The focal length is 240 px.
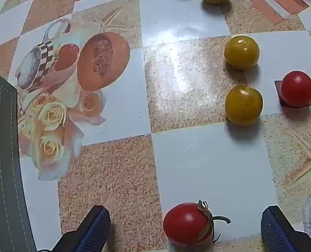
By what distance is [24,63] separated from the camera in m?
0.18

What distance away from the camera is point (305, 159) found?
0.12 metres

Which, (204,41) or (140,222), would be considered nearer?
(140,222)

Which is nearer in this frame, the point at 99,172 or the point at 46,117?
the point at 99,172

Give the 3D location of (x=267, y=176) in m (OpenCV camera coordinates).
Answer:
(0.061, 0.027, 0.116)

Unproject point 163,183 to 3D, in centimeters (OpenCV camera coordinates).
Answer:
(0.4, 3.1, 12.6)

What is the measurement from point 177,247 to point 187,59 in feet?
0.38

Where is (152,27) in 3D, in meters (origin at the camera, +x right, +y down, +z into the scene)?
(-0.004, -0.075, 0.168)

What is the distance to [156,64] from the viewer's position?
155 mm

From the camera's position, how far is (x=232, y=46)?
0.432 feet

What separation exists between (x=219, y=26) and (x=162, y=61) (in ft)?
0.17

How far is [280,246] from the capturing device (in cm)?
7.9

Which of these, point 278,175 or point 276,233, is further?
point 278,175

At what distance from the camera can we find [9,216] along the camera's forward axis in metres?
0.12

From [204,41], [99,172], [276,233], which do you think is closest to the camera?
[276,233]

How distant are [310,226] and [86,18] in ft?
0.75

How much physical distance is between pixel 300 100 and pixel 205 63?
65mm

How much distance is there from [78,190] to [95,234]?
1.63 inches

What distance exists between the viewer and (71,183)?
0.446 feet

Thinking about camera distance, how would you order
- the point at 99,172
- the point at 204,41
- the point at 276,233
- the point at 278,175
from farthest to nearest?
1. the point at 204,41
2. the point at 99,172
3. the point at 278,175
4. the point at 276,233

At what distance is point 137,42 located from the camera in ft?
0.54

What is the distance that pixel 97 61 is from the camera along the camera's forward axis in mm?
166

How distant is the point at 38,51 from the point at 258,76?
0.18 meters
